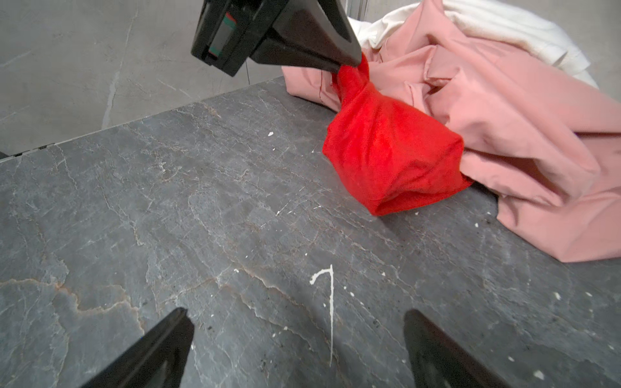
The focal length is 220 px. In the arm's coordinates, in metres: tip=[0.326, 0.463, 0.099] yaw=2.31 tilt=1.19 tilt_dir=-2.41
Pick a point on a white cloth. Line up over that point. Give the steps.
White cloth: at (488, 19)
Spot straight below the gripper: (293, 352)
Gap right in the picture ≈ 0.207 m
Gap up in the picture ≈ 0.254 m
Picture right, in the arm's axes = (cos(yaw), sin(yaw)) = (cos(2.31), sin(2.31)) = (-0.674, 0.739)
Picture up, in the arm's axes = (-sin(yaw), cos(yaw)) = (-0.739, -0.674)
Move = gap right × picture right + gap up × picture up = 0.207 × (-0.674, 0.739) + 0.254 × (-0.739, -0.674) = (-0.327, -0.018) m
Goal = tip + move = (0.326, 0.463) + (-0.327, -0.018) = (-0.001, 0.445) m
Distance to move = √((-0.327)² + (-0.018)²) = 0.327 m
Lined up before moving (within 0.02 m)? 0.327 ≥ 0.02, so no
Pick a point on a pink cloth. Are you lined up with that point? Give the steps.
Pink cloth: at (516, 108)
Spot straight below the gripper: (293, 352)
Gap right in the picture ≈ 0.188 m
Gap up in the picture ≈ 0.144 m
Picture right, in the arm's axes = (cos(yaw), sin(yaw)) = (cos(2.31), sin(2.31)) = (-0.674, 0.739)
Picture up, in the arm's axes = (-sin(yaw), cos(yaw)) = (-0.739, -0.674)
Move = gap right × picture right + gap up × picture up = 0.188 × (-0.674, 0.739) + 0.144 × (-0.739, -0.674) = (-0.233, 0.042) m
Goal = tip + move = (0.326, 0.463) + (-0.233, 0.042) = (0.093, 0.505) m
Distance to move = √((-0.233)² + 0.042²) = 0.237 m
Lined up (within 0.02 m)? 0.237 ≥ 0.02, so no
